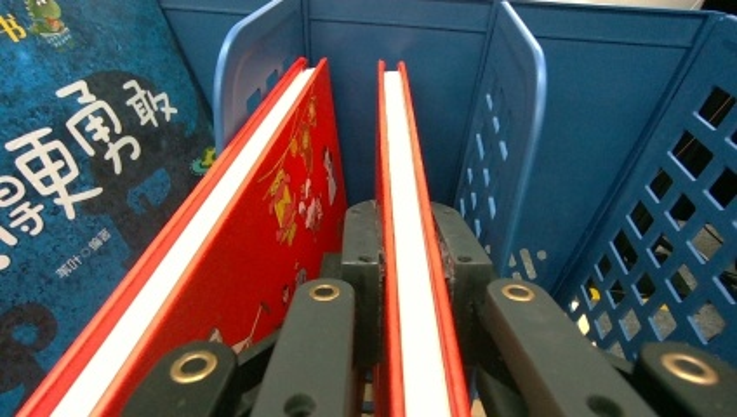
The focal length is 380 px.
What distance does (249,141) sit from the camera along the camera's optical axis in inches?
4.32

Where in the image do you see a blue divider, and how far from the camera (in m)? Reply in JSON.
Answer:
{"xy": [511, 131], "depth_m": 0.113}

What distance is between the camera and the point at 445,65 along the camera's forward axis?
16.8cm

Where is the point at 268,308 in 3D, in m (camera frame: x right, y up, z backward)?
(-0.024, -0.024, -0.091)

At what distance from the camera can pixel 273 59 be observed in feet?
0.44

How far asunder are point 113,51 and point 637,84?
217 millimetres

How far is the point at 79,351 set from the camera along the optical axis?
5.0 centimetres

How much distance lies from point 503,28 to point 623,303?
5.51 inches

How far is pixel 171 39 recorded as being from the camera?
173 mm

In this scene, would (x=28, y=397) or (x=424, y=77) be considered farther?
(x=424, y=77)

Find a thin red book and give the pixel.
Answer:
[412,261]

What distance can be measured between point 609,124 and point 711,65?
40 mm

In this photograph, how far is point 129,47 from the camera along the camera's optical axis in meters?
0.15

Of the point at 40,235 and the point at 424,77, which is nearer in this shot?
the point at 40,235

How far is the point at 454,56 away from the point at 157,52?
13.1 centimetres

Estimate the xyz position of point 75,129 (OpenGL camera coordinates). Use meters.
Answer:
(-0.103, 0.028, -0.132)

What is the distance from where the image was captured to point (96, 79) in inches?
5.48

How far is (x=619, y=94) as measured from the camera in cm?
16.6

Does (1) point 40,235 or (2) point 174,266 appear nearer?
(2) point 174,266
